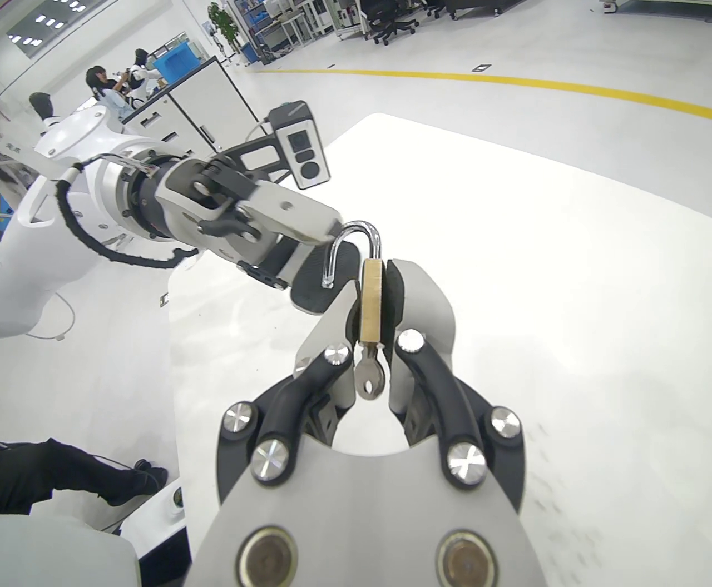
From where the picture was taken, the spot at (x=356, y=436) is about 9.4 in away.
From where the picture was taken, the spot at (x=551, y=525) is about 6.1 in away.
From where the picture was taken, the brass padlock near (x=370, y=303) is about 4.3 in away.
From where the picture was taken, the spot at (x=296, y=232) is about 6.0 in away.
